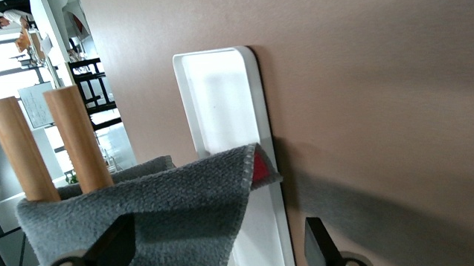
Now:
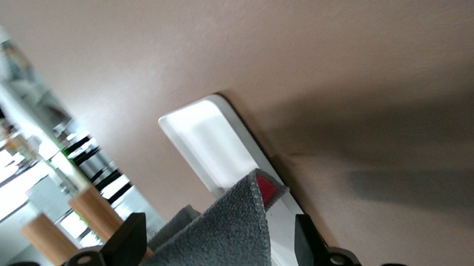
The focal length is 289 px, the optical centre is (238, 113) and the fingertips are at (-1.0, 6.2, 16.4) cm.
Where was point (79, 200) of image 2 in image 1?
[56, 94]
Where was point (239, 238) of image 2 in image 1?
[212, 208]
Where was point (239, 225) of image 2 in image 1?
[217, 194]
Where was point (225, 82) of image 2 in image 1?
[263, 37]
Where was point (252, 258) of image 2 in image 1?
[216, 233]
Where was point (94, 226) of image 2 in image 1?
[60, 129]
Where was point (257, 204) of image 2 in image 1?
[245, 180]
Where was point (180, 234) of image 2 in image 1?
[150, 177]
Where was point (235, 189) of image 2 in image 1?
[227, 155]
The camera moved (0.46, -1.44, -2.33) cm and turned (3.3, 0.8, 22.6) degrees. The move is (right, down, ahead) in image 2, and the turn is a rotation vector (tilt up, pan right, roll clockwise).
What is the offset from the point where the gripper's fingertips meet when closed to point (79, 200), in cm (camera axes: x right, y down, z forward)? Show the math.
Same point in image 1: (56, 94)
Lens distortion: small
With the camera's turn undone = (56, 94) rotated by (-3.3, -0.8, -22.6) degrees = (60, 183)
Shift in x = 60 − 79 = -19 px
Pixels from centre = 60 − 238 = -178 px
Depth = (focal length × move right − pixels from centre × move ahead) / shift = (289 × 0.46 − (-178) × (-2.33)) / (-19) = (132.94 − 414.74) / (-19) = -281.8 / (-19) = 14.8 cm
Right of the camera = (x − centre x) × depth / focal length = (79 − 238) × 14.8 / 289 = -8.1 cm
Down from the camera = (y − centre y) × depth / focal length = (200 − 113) × 14.8 / 289 = 4.5 cm
Offset = (right, down, depth) − fingertips = (-8.1, 4.5, 14.8) − (-1.0, 6.2, 16.4) = (-7.1, -1.7, -1.6) cm
Between the fingers? no
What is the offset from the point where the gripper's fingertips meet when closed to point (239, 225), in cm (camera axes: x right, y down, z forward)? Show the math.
Same point in image 1: (217, 194)
Lens distortion: small
With the camera's turn undone = (217, 194) rotated by (-3.3, -0.8, -22.6) degrees = (249, 215)
Shift in x = 249 − 239 = 10 px
Pixels from centre = 249 − 238 = 11 px
Depth = (focal length × move right − pixels from centre × move ahead) / shift = (289 × 0.46 − 11 × (-2.33)) / 10 = (132.94 − (-25.63)) / 10 = 158.57 / 10 = 15.9 cm
Right of the camera = (x − centre x) × depth / focal length = (239 − 238) × 15.9 / 289 = 0.1 cm
Down from the camera = (y − centre y) × depth / focal length = (225 − 113) × 15.9 / 289 = 6.2 cm
Offset = (right, down, depth) − fingertips = (0.1, 6.2, 15.9) − (-1.0, 6.2, 16.4) = (1.1, 0.0, -0.5) cm
Between the fingers? yes
